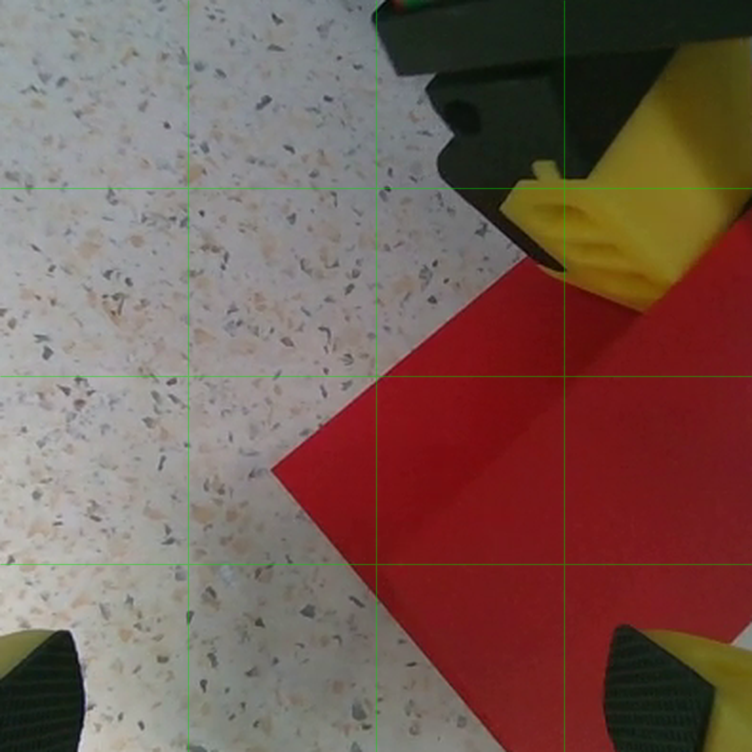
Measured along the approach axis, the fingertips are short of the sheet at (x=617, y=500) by 3 inches.
